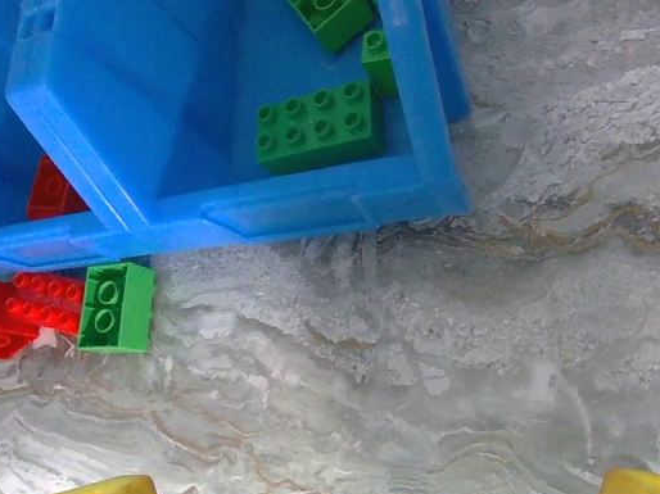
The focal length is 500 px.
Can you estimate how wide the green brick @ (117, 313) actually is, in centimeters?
3.8 centimeters
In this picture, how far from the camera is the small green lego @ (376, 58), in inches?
9.2 inches
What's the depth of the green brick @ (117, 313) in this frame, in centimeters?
27.7 centimeters
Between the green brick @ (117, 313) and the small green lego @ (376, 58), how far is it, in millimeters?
192 millimeters
